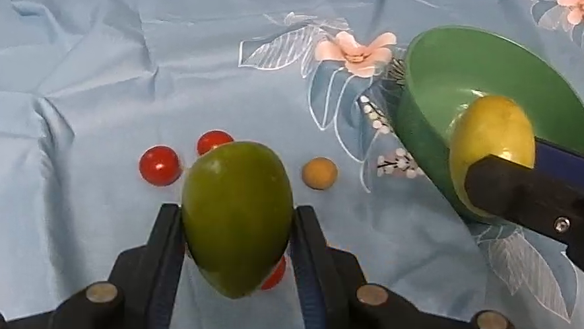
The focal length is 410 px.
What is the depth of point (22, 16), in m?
0.462
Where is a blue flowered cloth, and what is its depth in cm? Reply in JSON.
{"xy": [66, 36], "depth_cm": 43.0}
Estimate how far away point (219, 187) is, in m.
0.106
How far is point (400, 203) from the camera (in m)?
0.289
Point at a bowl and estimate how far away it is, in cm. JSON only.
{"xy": [455, 67], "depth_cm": 38.2}
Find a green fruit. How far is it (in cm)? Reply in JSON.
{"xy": [235, 191], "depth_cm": 10.5}
